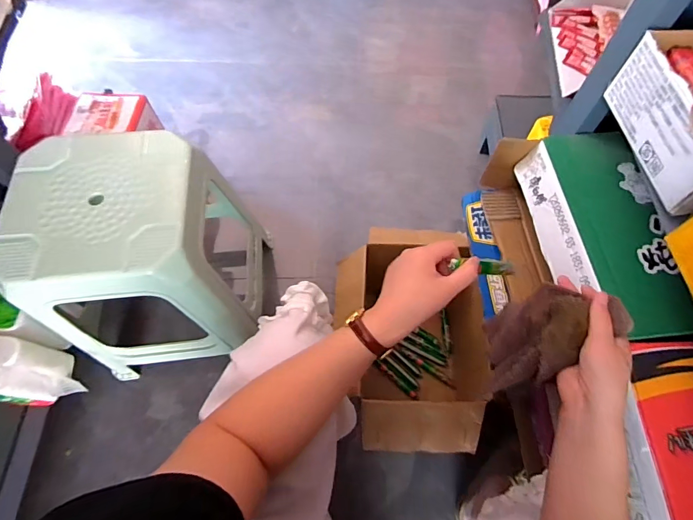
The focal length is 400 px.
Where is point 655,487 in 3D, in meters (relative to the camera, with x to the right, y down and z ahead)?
(0.366, 0.270, 0.442)

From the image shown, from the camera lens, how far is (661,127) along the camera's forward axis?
46.2 cm

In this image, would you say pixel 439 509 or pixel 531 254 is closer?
pixel 531 254

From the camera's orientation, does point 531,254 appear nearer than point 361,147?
Yes

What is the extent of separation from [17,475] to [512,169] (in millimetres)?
1030

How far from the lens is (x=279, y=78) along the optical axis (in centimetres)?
132.4

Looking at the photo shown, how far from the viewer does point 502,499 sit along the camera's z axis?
0.598 meters

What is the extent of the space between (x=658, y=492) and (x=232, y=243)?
1310 mm

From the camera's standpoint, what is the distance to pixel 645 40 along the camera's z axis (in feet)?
1.547

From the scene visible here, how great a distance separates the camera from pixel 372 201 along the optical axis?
112.5 centimetres

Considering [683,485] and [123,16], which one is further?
[123,16]

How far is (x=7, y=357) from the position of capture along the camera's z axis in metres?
0.679

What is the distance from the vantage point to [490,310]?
678 millimetres

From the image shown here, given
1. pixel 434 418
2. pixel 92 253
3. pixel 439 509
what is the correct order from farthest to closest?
pixel 439 509 > pixel 434 418 > pixel 92 253

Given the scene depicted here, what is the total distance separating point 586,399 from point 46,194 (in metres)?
0.768

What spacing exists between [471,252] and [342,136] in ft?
2.019

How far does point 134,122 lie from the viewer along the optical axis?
36.68 inches

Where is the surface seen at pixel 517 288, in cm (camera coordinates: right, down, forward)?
(30.2, 5.0, 67.6)

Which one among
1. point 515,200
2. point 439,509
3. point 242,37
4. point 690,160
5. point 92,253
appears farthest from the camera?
point 242,37

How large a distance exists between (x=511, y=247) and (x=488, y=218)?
0.237 ft

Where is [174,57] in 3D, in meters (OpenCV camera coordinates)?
(-0.607, -0.724, 1.472)

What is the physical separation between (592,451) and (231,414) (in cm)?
35.0

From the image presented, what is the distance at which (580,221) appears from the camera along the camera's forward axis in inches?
22.55
